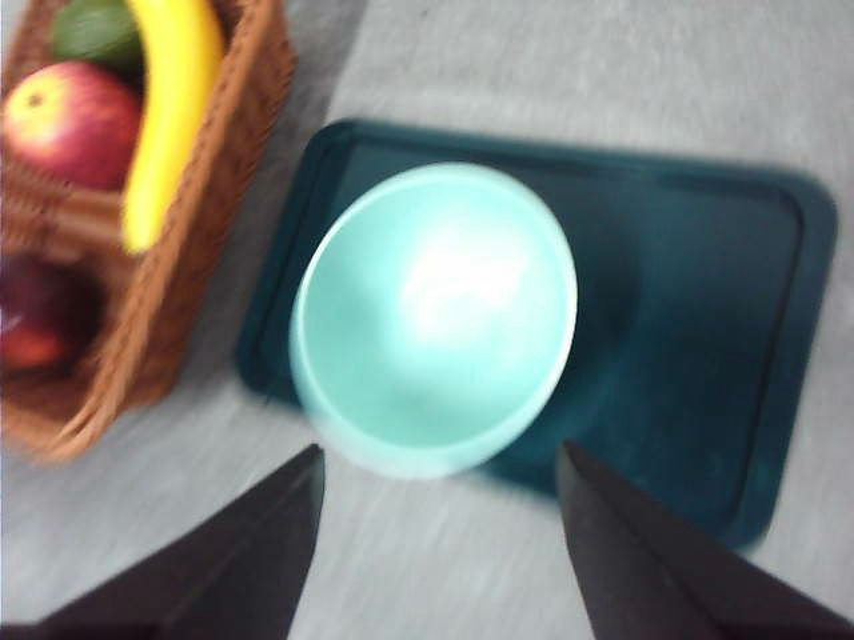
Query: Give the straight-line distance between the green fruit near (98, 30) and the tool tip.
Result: It's 35.3 cm.
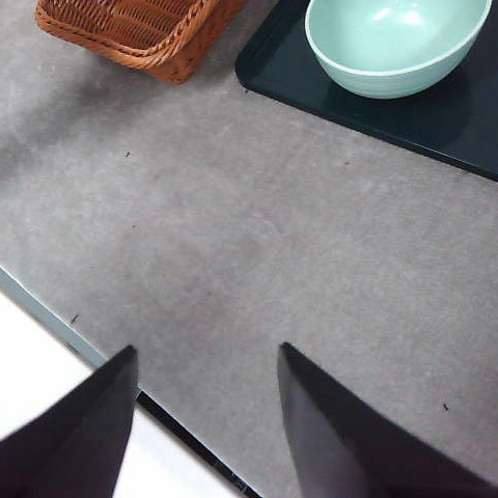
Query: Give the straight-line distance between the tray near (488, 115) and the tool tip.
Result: It's 30.7 cm.
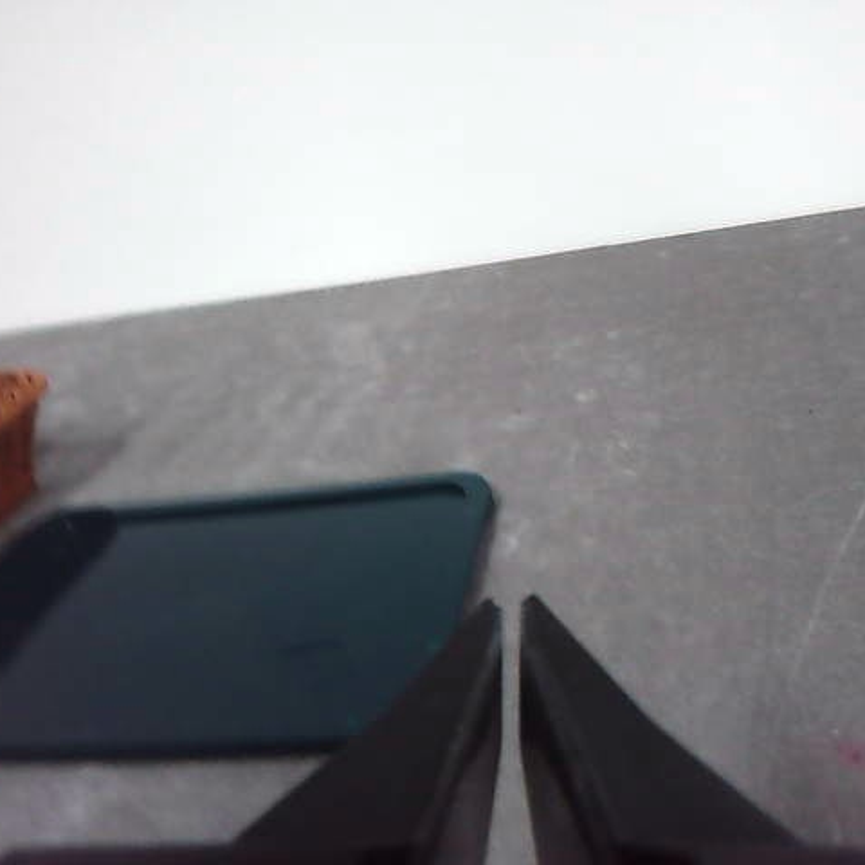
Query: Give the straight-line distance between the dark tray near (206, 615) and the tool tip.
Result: It's 27.4 cm.
